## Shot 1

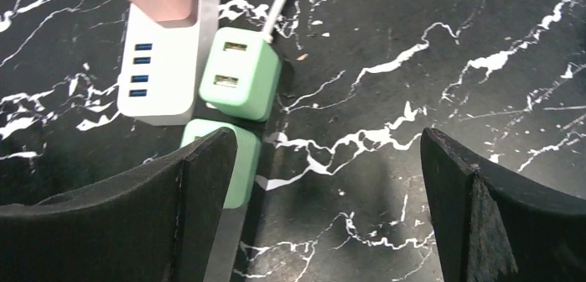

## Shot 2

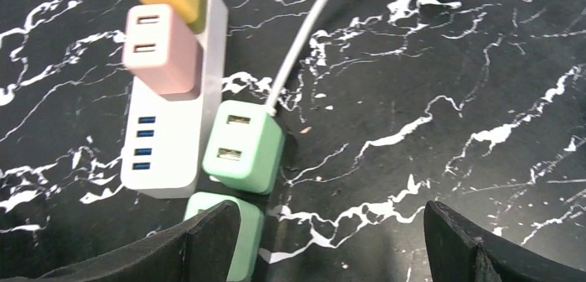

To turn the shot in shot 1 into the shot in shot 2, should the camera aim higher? yes
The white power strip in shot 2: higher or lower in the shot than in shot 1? lower
